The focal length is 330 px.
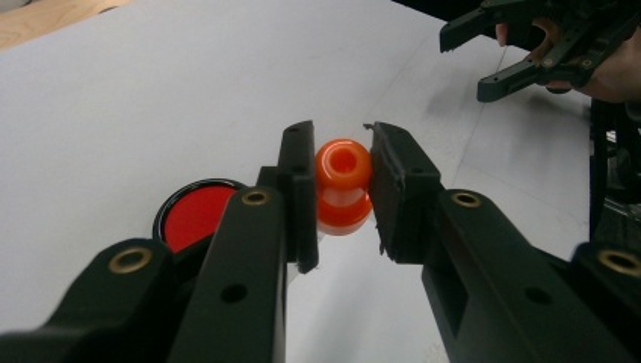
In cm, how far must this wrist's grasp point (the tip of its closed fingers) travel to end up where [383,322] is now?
12.4

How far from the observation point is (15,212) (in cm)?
19.9

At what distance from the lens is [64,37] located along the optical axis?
1.003 ft

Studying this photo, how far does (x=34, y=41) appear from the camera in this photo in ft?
0.969

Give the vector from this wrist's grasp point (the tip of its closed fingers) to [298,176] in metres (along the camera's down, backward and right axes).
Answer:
(0.003, 0.025, -0.010)

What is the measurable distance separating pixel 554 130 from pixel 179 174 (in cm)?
35.2

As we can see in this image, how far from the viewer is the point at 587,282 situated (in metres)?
0.061

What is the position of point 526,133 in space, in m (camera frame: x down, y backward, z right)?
(-0.047, -0.318, 0.201)

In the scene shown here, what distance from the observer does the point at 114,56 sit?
0.299 m

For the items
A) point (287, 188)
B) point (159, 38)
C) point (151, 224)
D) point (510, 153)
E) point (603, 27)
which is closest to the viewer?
point (287, 188)

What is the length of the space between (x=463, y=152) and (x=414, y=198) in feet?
0.756

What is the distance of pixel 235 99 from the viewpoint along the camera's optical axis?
11.34 inches

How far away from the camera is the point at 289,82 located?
0.314 m

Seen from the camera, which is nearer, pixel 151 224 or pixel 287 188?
pixel 287 188

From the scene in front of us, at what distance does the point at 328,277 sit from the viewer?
7.97 inches

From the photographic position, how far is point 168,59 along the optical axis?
1.012 ft

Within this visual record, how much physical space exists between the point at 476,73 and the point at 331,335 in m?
0.331

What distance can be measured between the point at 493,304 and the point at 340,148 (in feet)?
0.222

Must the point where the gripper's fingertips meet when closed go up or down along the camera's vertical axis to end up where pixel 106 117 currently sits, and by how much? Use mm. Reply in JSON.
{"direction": "up", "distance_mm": 46}

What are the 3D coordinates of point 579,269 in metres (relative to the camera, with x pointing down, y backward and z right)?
(0.017, -0.063, 0.050)

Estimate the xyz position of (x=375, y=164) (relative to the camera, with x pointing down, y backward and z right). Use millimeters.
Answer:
(-6, -106, 18)

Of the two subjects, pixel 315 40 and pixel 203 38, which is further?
pixel 315 40

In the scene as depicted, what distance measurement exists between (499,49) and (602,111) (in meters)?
0.138

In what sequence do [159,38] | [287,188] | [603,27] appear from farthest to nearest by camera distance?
[159,38] > [603,27] > [287,188]

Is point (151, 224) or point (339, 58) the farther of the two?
point (339, 58)

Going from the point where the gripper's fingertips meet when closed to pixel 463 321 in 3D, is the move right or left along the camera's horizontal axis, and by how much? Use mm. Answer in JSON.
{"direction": "right", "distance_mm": 23}

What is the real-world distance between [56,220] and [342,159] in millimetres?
194
